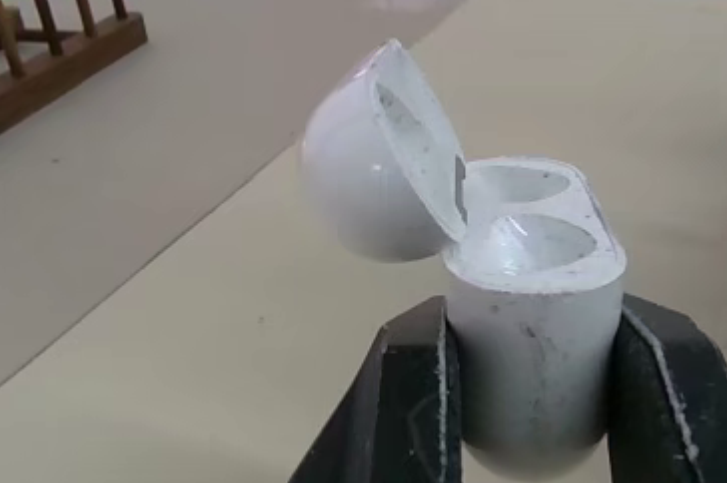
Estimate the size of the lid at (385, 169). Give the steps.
Physical span ≈ 2.1 cm
Endpoints: (338, 86), (434, 254)
Span in pixels = √((434 − 338)² + (254 − 86)²) = 193 px
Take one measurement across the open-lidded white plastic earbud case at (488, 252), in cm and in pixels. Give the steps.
Physical span ≈ 4.9 cm
Endpoints: (366, 61), (602, 429)
Span in pixels = √((602 − 366)² + (429 − 61)²) = 437 px
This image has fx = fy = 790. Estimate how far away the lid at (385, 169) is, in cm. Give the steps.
Depth = focal length × physical span ÷ span in pixels = 790 × 2.1 ÷ 193 = 8.6 cm
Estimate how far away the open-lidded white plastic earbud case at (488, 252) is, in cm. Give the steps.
Depth = focal length × physical span ÷ span in pixels = 790 × 4.9 ÷ 437 = 8.9 cm
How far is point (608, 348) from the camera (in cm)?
8.7
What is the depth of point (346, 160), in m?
0.08
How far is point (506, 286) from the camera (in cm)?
8.0
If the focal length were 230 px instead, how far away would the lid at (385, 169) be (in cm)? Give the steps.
Depth = focal length × physical span ÷ span in pixels = 230 × 2.1 ÷ 193 = 2.5 cm
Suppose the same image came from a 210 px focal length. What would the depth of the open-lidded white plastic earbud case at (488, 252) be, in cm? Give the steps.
Depth = focal length × physical span ÷ span in pixels = 210 × 4.9 ÷ 437 = 2.4 cm
